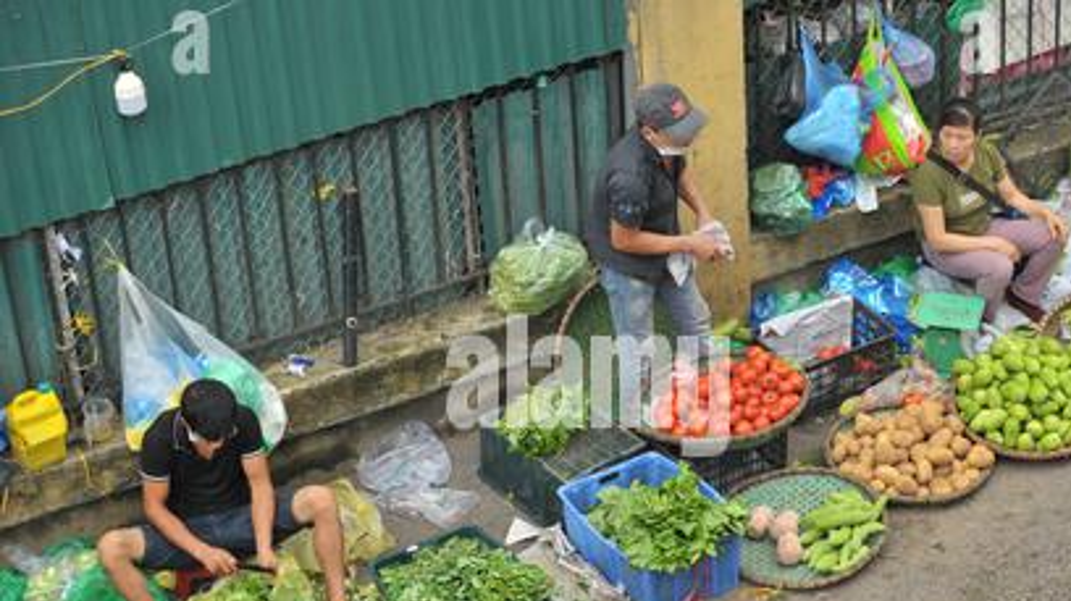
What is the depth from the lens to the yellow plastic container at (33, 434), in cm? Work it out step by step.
Edges: (36, 387), (36, 470)
Real size across the view: about 37.4 cm
Size in pixels = 470 - 387 = 83 px
Focal length: about 1850 px
Distance from the camera = focal length * real size / size in pixels = 1850 * 37.4 / 83 = 833.6 cm
